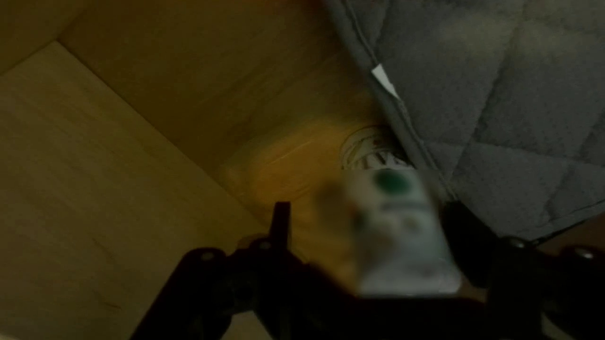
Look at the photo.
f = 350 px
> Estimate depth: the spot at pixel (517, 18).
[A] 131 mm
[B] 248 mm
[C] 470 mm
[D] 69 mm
A
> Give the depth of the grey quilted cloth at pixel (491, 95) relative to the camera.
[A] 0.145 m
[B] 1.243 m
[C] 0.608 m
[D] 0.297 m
A
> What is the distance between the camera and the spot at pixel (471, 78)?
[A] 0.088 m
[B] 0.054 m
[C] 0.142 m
C
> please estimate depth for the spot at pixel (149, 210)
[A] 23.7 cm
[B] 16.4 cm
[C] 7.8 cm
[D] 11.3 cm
B
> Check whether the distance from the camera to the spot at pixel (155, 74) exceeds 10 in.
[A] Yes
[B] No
B
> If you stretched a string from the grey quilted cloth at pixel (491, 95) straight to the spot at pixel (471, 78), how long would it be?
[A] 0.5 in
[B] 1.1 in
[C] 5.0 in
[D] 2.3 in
A
